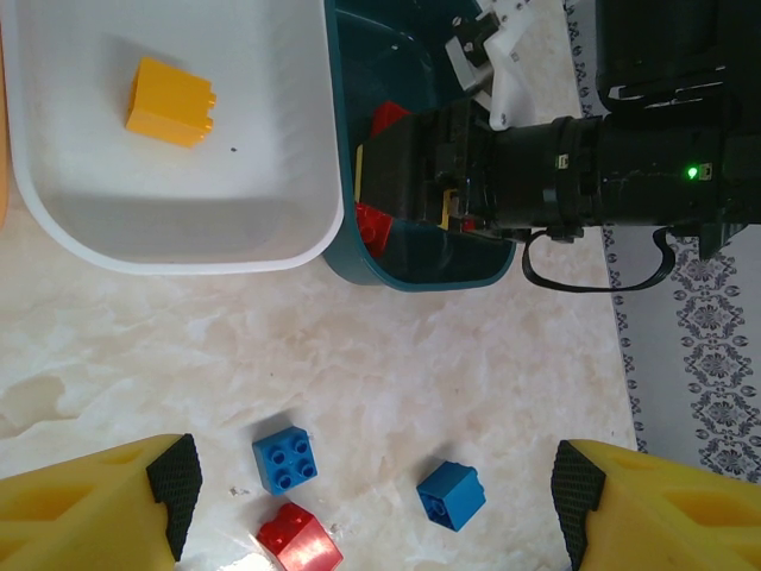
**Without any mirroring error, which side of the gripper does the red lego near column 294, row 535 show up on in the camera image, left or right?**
left

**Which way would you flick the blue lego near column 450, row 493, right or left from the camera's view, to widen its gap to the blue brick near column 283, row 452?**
right

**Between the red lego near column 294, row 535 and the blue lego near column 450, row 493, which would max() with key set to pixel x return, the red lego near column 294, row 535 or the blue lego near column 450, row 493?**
the blue lego

